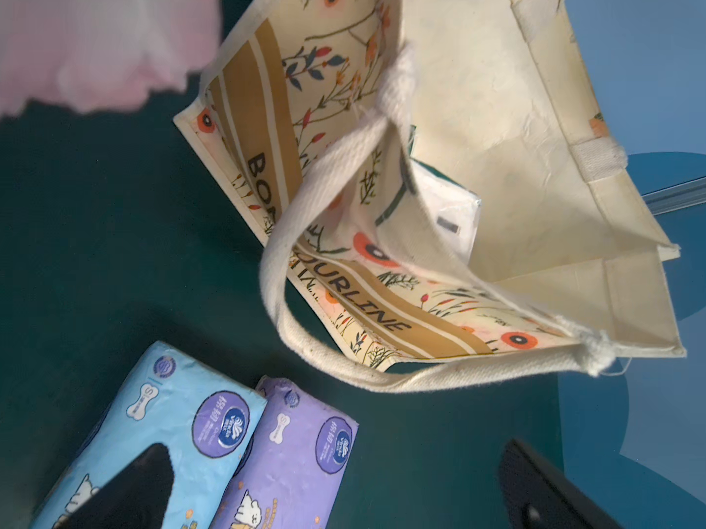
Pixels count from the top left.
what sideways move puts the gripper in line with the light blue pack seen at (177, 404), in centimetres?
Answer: 11.7 to the left
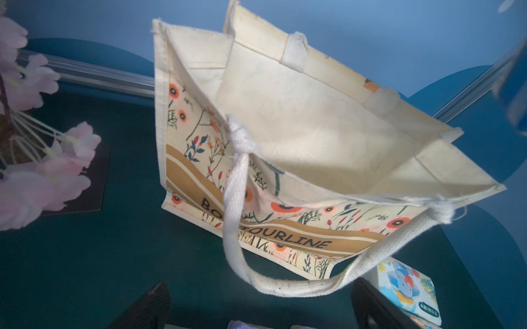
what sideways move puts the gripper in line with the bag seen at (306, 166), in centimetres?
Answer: 8.3 to the right
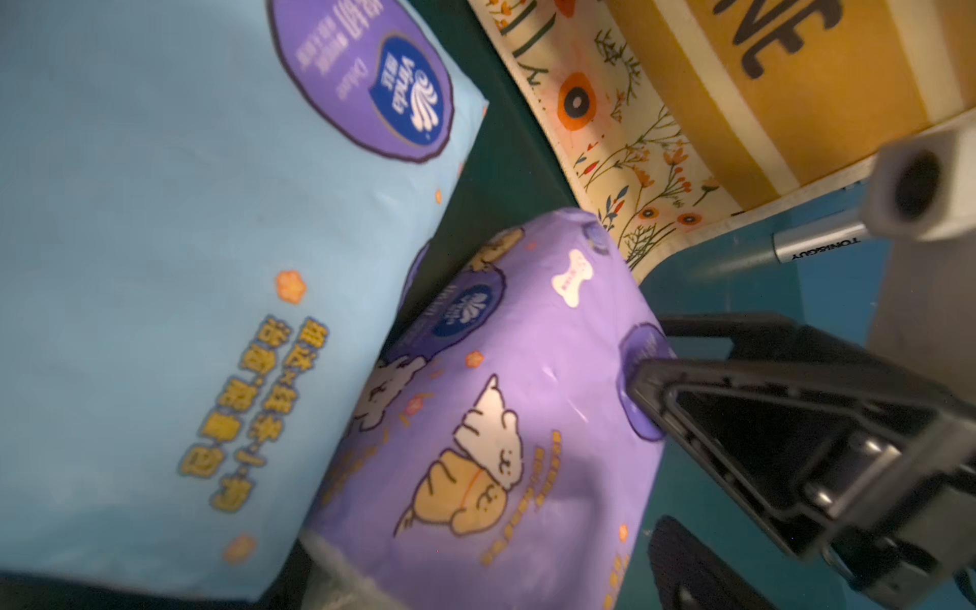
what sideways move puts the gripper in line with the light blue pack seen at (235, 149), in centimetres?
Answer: 4.3 to the left
